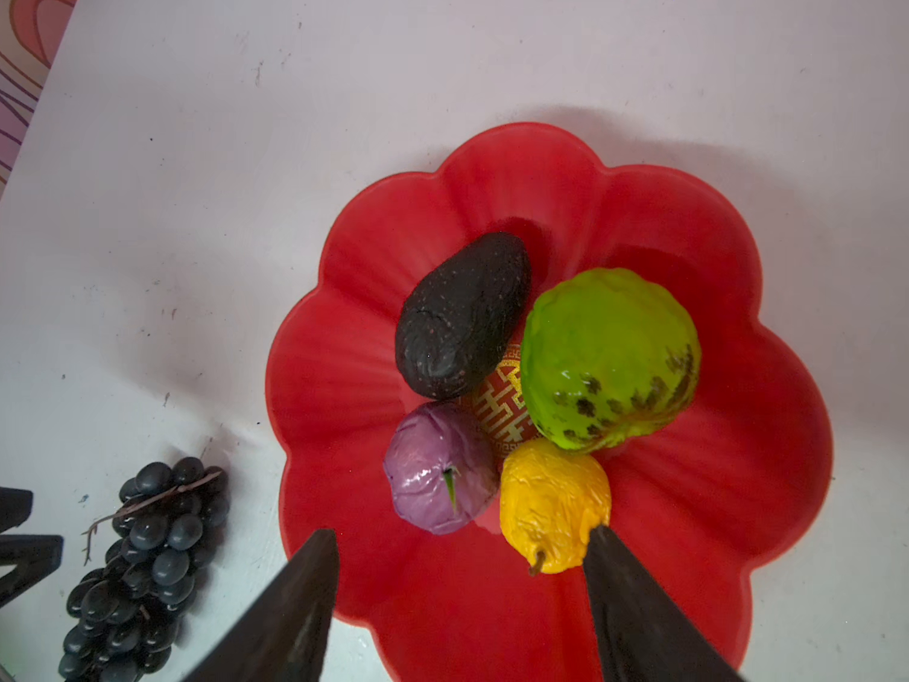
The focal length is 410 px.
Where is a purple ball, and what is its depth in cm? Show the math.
Position in the image: (438, 478)
Endpoints: (388, 482), (494, 453)
Span in the image = √((494 − 388)² + (482 − 453)²) = 110 px
True span ≈ 5.4 cm
Depth = focal length × true span / span in the image = 410 × 5.4 / 110 = 20.1 cm
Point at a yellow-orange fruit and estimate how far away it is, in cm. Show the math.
Position in the image: (552, 503)
Endpoints: (500, 506), (611, 506)
Span in the image = 611 − 500 = 111 px
True span ≈ 5.0 cm
Depth = focal length × true span / span in the image = 410 × 5.0 / 111 = 18.5 cm
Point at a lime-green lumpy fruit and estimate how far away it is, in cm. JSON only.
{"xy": [607, 360], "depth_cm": 15.1}
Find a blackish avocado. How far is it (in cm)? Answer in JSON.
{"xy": [464, 315], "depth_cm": 19.3}
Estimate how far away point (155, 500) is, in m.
0.24
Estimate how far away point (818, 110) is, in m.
0.21
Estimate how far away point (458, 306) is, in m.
0.20
